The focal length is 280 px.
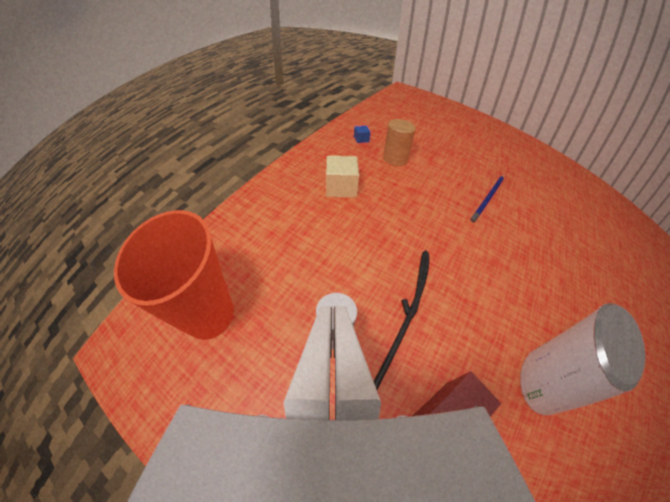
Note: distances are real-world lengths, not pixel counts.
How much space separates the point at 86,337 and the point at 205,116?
1692mm

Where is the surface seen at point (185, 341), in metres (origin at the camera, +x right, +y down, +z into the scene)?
(-0.142, 0.086, 0.234)

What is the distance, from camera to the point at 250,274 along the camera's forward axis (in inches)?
11.06

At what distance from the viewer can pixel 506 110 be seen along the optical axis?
0.511m

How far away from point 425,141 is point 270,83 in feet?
7.509

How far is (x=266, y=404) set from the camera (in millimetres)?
207

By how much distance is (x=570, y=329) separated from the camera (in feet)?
0.567

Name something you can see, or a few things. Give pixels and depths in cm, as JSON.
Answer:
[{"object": "pencil", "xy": [487, 200], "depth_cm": 35.0}, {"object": "cup", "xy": [169, 268], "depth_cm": 22.4}, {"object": "can", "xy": [585, 363], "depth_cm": 13.4}, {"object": "cube", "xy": [341, 176], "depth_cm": 32.2}, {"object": "cylinder", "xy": [398, 142], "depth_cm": 36.0}]

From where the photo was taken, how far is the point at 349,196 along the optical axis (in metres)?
0.348

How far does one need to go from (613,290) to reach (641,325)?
0.269 feet

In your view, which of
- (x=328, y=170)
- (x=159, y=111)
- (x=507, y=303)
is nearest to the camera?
(x=507, y=303)

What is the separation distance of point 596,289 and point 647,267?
0.760 feet

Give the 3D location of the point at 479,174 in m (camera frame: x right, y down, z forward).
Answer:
(0.231, -0.122, 0.397)

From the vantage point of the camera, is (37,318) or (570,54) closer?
(570,54)

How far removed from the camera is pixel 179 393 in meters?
0.204

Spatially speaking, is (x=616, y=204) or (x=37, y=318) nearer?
(x=616, y=204)

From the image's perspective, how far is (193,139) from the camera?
63.14 inches

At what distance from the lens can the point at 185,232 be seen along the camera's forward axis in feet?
0.685
